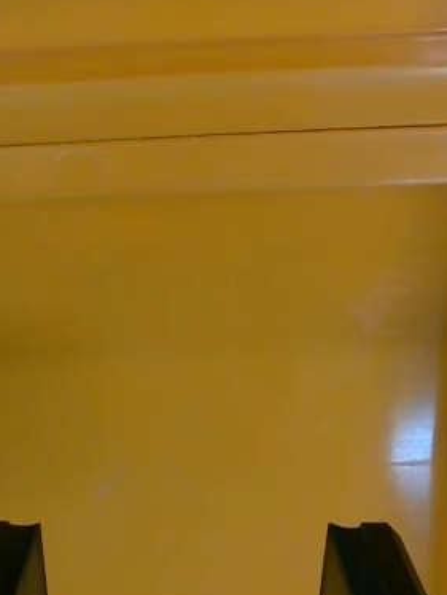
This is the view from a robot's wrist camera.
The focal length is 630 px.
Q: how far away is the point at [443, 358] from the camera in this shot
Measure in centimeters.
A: It's roughly 25.9 cm from the lens.
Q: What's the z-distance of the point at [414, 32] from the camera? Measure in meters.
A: That's 0.205 m.
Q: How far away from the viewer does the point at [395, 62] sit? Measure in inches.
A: It's about 6.1 in away.
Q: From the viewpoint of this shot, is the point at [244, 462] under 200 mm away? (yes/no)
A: no
